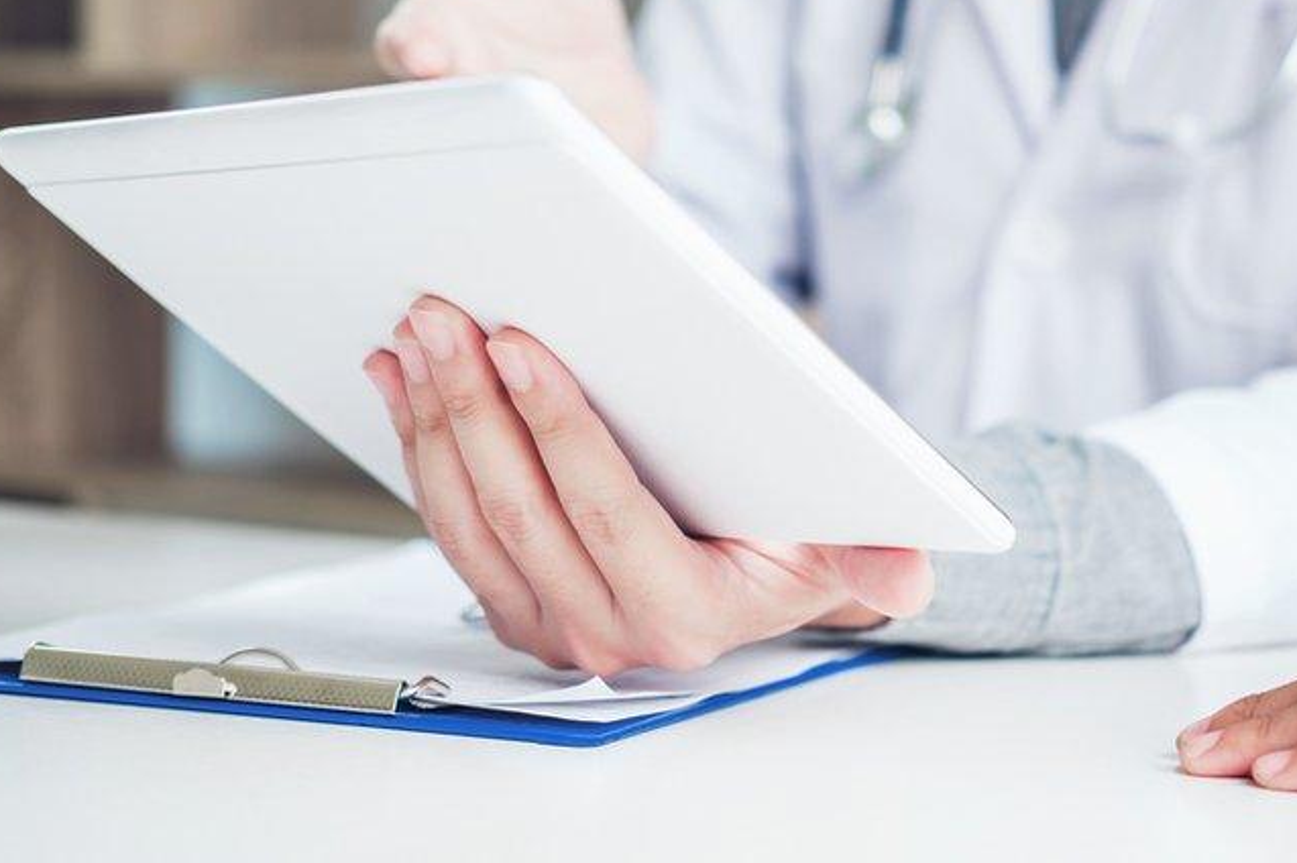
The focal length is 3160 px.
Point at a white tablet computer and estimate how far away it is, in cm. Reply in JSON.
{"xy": [505, 257], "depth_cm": 71.0}
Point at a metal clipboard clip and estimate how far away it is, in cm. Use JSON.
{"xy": [229, 678], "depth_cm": 78.8}
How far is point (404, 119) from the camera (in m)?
0.672
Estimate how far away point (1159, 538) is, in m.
0.919
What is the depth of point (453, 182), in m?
0.684
